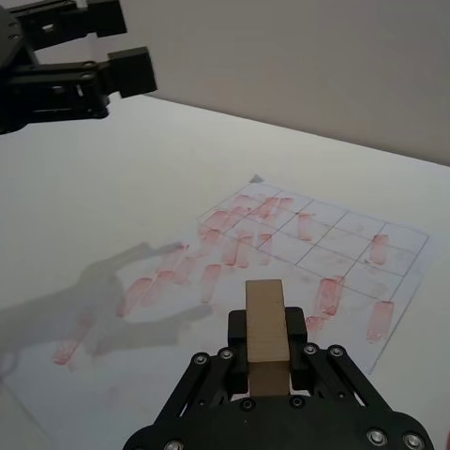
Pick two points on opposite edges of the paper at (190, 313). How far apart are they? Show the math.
True span ≈ 32.1 cm
Edges: (11, 368), (428, 241)
Span in pixels = √((428 - 11)² + (368 - 241)²) = 436 px
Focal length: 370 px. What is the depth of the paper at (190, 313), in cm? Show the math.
Distance from the camera = focal length × true span / span in pixels = 370 × 32.1 / 436 = 27.2 cm
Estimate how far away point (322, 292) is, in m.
0.272
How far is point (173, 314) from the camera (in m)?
0.259
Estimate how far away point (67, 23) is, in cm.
20.2
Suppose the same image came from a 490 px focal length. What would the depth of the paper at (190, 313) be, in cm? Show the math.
Distance from the camera = focal length × true span / span in pixels = 490 × 32.1 / 436 = 36.1 cm
